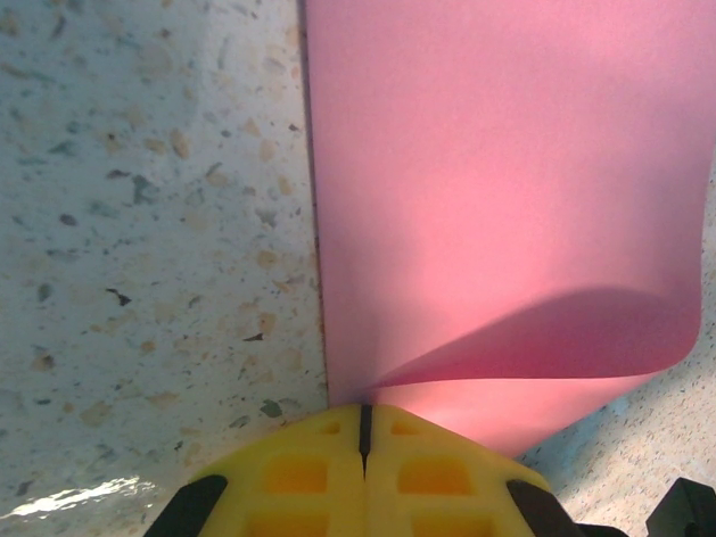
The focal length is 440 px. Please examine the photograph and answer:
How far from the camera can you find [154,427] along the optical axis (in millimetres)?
70

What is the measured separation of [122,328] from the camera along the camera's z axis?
62mm

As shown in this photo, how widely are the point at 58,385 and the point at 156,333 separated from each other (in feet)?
0.046

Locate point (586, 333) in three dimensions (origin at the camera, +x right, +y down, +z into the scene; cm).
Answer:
(6.5, 1.9, 12.5)

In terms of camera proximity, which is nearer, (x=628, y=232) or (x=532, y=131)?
(x=532, y=131)

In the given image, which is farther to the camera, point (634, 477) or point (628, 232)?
point (634, 477)

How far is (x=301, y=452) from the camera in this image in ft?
0.232

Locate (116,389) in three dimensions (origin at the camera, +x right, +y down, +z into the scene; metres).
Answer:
(-0.036, 0.018, 0.065)

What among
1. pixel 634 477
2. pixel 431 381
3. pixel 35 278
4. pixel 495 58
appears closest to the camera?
pixel 35 278

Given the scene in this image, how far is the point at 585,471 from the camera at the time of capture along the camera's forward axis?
0.171 meters

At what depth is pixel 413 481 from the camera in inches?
2.73

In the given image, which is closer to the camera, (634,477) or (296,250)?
(296,250)

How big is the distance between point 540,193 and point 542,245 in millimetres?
13

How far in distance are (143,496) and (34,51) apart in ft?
0.223

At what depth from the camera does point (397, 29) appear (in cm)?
6.4

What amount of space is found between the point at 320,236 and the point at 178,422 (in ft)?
0.126

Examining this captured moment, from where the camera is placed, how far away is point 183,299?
6.5 cm

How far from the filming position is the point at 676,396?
190 millimetres

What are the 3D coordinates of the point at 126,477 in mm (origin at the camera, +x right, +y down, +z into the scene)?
(-38, 34, 72)

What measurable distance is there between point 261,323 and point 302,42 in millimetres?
42

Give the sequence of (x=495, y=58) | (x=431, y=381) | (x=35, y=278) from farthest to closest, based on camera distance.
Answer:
(x=431, y=381) > (x=495, y=58) > (x=35, y=278)

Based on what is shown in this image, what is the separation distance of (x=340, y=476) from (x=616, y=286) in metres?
0.099

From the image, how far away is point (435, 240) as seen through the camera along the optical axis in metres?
0.084
